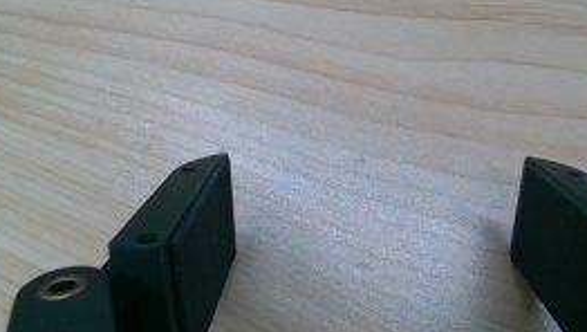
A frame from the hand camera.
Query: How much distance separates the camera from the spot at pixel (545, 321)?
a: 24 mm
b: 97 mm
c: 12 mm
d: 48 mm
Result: b: 97 mm
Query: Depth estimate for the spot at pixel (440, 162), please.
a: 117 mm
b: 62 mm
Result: a: 117 mm
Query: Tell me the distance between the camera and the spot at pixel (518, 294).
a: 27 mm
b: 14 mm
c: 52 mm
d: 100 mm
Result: d: 100 mm
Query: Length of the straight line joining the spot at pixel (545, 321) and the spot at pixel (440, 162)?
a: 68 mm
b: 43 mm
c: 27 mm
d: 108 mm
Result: b: 43 mm
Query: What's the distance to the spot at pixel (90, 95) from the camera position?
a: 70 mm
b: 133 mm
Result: b: 133 mm
